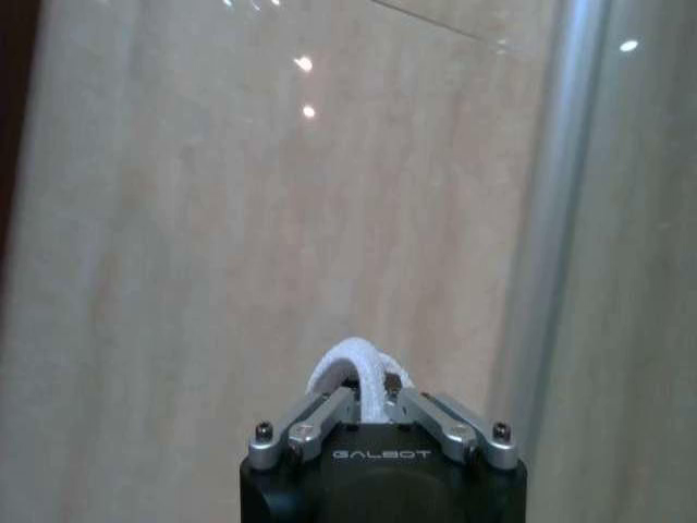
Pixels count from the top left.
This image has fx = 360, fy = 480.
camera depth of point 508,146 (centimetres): 34.2
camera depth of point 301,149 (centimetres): 33.3
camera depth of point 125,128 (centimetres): 32.5
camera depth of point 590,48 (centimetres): 33.8
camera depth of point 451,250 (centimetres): 33.9
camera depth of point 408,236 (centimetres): 33.8
